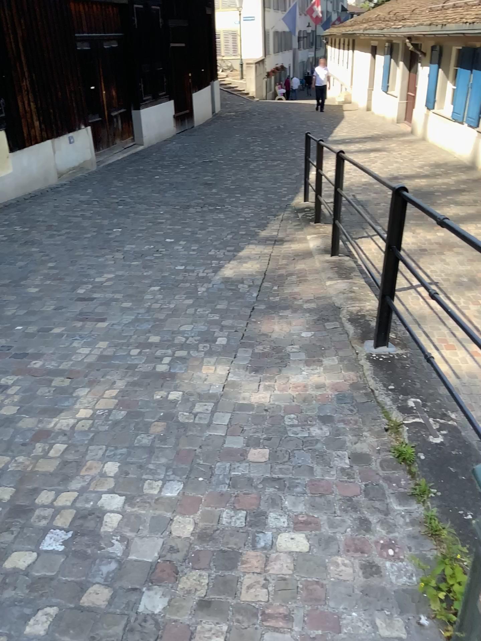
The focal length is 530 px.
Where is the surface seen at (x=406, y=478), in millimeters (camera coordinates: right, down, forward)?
(677, 658, 2197)

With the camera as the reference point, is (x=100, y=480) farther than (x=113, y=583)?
Yes

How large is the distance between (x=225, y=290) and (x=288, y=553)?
2.80 meters

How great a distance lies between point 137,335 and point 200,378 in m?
0.77

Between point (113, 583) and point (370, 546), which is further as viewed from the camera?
point (370, 546)

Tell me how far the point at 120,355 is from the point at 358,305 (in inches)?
69.8

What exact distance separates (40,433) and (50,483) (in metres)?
0.41

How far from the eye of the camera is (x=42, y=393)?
9.71 feet

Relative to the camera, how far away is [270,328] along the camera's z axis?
12.2ft

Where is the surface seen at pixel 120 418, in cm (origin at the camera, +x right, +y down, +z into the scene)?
(-61, 50, 269)

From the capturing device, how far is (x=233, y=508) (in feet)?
6.82

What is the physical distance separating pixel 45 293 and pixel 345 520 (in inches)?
135

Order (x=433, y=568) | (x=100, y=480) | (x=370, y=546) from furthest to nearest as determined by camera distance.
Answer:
(x=100, y=480), (x=370, y=546), (x=433, y=568)

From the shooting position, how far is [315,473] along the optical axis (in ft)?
7.41

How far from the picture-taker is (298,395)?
112 inches

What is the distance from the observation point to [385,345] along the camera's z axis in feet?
10.7

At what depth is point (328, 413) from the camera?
269 cm

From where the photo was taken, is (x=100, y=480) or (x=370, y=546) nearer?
(x=370, y=546)

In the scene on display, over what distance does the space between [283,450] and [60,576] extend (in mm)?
1045

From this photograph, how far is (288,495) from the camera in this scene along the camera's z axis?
7.01 feet

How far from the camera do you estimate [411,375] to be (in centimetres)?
294

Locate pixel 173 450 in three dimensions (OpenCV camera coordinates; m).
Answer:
(-0.31, 0.60, 2.44)

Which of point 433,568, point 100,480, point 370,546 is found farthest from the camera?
point 100,480
